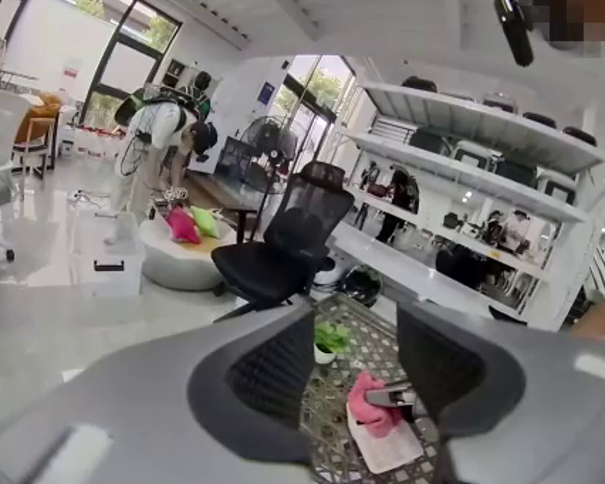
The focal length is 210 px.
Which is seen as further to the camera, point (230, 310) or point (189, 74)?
point (189, 74)

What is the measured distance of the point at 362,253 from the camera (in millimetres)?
1504

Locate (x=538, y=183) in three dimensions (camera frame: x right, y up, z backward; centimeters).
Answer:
(149.7, 31.1, -80.2)

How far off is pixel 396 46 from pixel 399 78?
17.129ft

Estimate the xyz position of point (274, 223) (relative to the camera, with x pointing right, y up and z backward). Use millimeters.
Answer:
(-197, 127, -1535)

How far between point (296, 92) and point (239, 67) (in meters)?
1.878

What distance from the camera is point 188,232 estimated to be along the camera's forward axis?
167.0 cm

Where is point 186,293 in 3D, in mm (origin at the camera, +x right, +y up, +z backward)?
(-815, -371, -1504)

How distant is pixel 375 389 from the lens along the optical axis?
0.344 metres

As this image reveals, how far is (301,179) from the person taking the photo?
1.480 m

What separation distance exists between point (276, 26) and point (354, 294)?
12.288 feet

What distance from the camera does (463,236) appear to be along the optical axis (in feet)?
3.362

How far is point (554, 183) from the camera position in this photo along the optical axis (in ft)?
2.360

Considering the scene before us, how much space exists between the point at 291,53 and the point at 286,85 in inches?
85.59

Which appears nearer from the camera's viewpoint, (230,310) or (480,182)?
(480,182)

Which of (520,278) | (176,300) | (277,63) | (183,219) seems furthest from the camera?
(277,63)

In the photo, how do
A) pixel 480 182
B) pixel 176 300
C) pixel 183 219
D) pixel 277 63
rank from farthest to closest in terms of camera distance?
pixel 277 63 → pixel 183 219 → pixel 176 300 → pixel 480 182

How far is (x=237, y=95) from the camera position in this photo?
3.598 metres

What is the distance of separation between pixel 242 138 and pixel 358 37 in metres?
3.027

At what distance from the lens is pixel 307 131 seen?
5681 millimetres

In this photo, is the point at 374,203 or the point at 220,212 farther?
the point at 220,212

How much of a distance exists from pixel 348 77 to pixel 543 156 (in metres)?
6.892

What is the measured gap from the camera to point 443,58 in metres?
1.284
